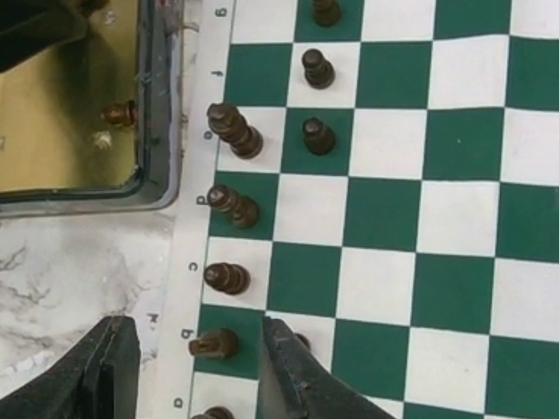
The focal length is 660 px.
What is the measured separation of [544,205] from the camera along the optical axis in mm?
329

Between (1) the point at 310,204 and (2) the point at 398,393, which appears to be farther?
(1) the point at 310,204

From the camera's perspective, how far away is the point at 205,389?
0.35m

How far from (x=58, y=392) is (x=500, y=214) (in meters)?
0.28

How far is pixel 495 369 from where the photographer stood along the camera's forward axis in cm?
31.9

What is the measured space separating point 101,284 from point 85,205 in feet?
0.16

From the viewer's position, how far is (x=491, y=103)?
0.34 m

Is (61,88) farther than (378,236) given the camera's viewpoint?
Yes

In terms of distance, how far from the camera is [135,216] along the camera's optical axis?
0.38 m

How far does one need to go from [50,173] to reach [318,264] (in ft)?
0.57

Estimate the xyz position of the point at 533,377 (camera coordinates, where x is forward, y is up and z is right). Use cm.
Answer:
(31.6, -7.9, 11.8)

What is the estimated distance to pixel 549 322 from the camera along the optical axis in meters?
0.32

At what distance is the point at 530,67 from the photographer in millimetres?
342

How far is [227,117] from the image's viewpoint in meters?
0.32

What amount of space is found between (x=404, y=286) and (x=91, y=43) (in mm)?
237

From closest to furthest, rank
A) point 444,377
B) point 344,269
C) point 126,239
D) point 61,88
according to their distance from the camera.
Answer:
1. point 444,377
2. point 344,269
3. point 126,239
4. point 61,88

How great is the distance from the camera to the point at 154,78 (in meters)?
0.34

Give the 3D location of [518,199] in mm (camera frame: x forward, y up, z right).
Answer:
(332, 4, 115)

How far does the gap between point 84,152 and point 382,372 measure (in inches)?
8.37

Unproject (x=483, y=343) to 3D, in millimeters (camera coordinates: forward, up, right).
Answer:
(323, -65, 97)

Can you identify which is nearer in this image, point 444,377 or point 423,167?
point 444,377

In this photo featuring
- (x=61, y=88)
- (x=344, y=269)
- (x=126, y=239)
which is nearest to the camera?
(x=344, y=269)
